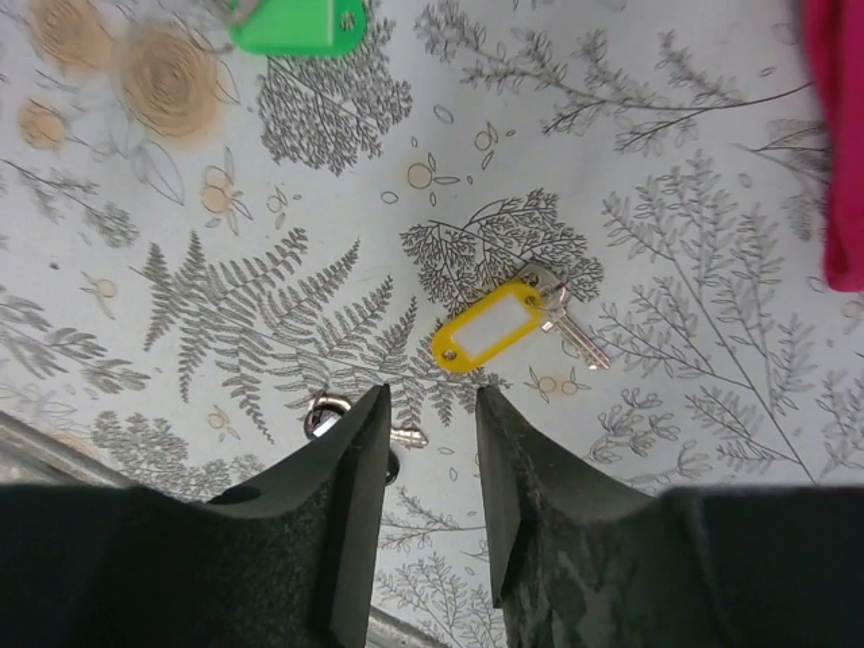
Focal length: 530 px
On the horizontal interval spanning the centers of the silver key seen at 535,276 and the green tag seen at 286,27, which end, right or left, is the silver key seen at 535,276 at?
Right.
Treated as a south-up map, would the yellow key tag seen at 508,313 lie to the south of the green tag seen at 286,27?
No.
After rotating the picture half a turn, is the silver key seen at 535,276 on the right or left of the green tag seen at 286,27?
Left.
